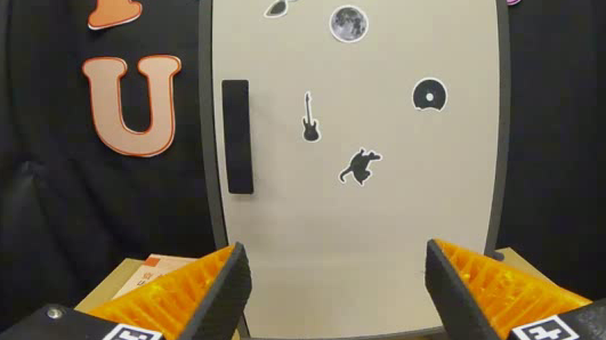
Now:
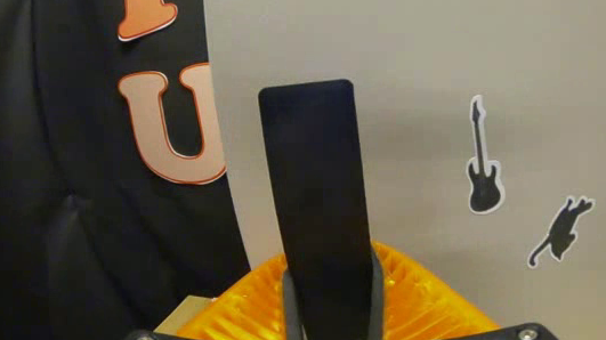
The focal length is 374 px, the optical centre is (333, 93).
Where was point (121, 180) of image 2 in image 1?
[73, 151]
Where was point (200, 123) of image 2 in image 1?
[151, 105]
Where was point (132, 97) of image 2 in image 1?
[94, 78]
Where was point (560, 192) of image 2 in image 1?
[358, 150]
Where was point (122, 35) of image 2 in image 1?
[92, 24]
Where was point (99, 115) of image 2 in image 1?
[62, 91]
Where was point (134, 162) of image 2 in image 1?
[88, 134]
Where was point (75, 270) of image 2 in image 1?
[28, 226]
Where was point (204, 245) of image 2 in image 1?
[142, 210]
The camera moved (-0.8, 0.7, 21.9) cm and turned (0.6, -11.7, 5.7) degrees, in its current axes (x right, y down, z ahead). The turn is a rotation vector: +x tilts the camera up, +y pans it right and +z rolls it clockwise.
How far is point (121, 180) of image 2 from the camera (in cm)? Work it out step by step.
In image 1: (73, 151)
Lens distortion: too large to triangulate
Depth ~ 81.8 cm
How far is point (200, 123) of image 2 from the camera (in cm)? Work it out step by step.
In image 1: (151, 105)
Lens distortion: too large to triangulate
Depth ~ 76.2 cm
